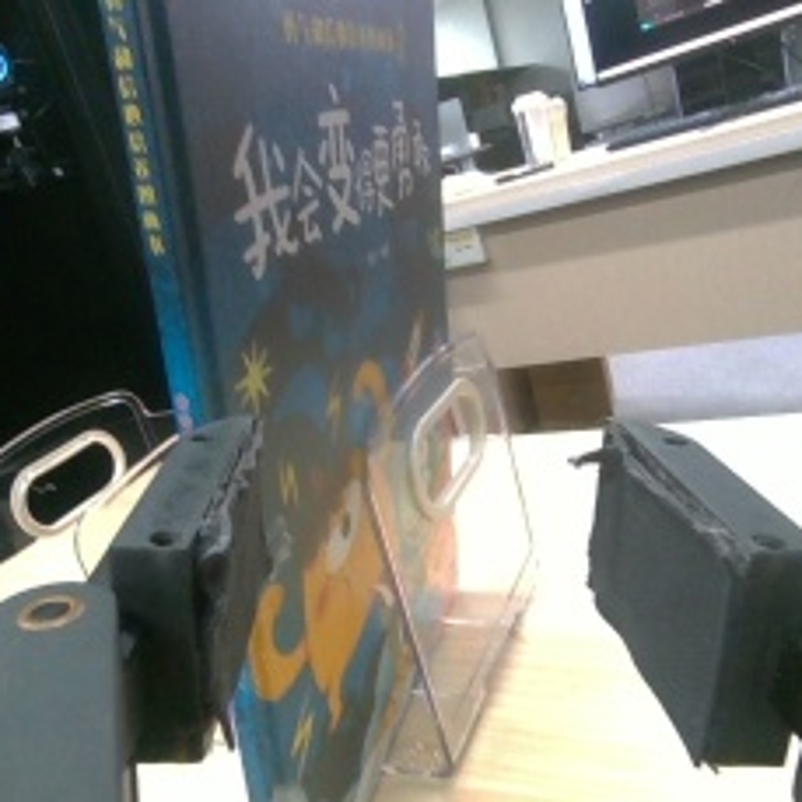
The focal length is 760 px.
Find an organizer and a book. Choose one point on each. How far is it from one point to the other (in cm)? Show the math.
Organizer: pixel (446, 499), depth ≈ 31.2 cm
Book: pixel (274, 89), depth ≈ 18.5 cm
Gap across the image ≈ 12.6 cm
Depth gap = 31.2 − 18.5 = 12.7 cm
Distance = √(gap across the image² + depth gap²) = √(12.6² + 12.7²) = 17.9 cm
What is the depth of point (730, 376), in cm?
225.2
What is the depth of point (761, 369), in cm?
223.9
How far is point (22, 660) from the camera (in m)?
0.063
